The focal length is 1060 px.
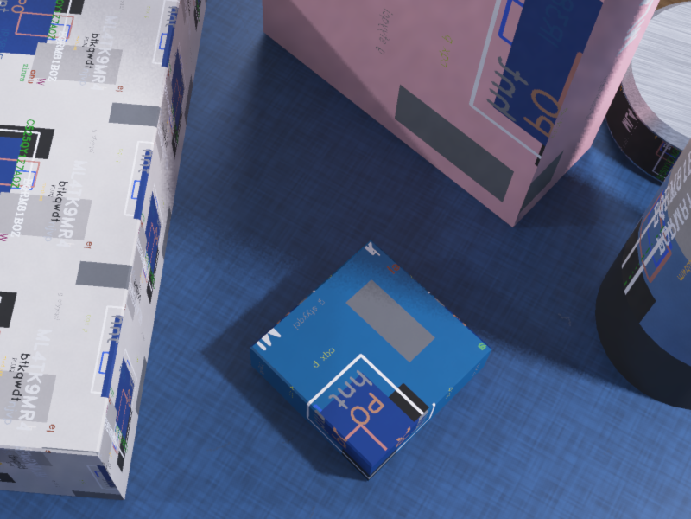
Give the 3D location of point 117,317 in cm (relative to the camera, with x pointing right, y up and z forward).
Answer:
(-7.9, -2.0, 36.5)

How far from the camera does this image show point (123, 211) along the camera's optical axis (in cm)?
38.3

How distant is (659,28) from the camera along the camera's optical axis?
46.6cm

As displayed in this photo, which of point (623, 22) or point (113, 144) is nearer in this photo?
point (623, 22)

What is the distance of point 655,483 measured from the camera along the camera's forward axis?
41.2cm

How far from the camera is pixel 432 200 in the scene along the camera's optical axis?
0.46 meters

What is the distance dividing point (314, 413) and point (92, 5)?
0.18 m

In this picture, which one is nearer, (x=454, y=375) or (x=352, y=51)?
(x=454, y=375)

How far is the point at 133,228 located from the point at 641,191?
22.7 cm

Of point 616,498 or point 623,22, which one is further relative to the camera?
point 616,498

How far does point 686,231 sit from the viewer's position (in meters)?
0.34

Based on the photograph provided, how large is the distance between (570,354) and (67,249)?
8.02 inches

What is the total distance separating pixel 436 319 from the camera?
1.360 ft

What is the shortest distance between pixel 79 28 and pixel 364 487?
0.21 meters

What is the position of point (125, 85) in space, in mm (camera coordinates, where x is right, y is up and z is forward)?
(-85, 67, 407)

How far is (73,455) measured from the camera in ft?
1.13

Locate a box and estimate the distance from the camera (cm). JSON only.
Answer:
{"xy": [369, 358], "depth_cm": 40.6}

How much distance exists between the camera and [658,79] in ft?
1.49
